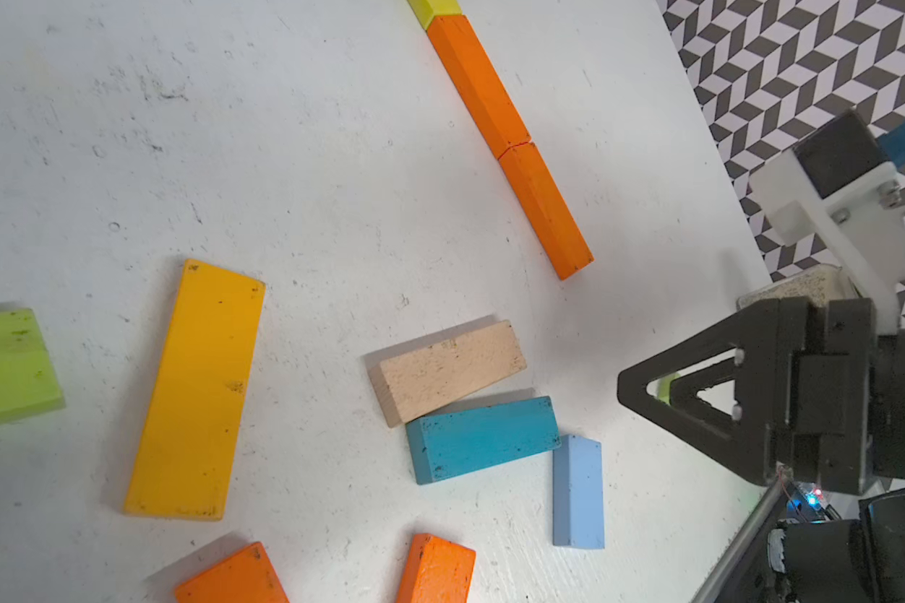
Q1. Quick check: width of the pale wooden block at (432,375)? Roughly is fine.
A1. about 3 cm

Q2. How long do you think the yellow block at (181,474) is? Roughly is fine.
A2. about 9 cm

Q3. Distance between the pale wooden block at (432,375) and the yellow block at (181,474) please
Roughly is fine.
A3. about 12 cm

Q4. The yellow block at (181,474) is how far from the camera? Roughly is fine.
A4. about 17 cm

